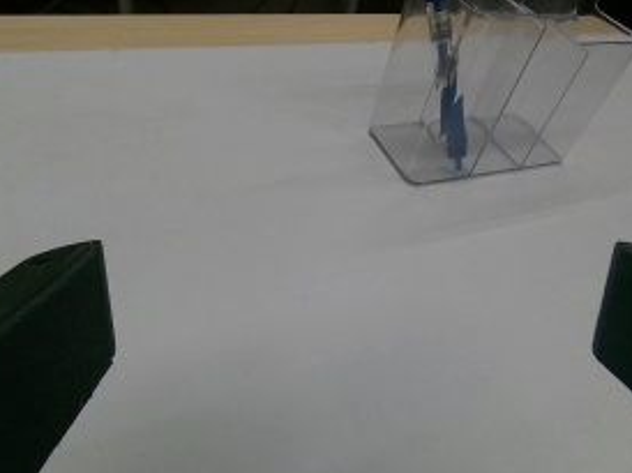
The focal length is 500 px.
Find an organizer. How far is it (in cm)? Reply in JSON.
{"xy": [508, 61], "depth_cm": 25.0}
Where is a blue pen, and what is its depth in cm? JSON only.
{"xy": [437, 5], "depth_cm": 24.5}
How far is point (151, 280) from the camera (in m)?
0.22
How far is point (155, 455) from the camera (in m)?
0.17
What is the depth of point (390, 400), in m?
0.20
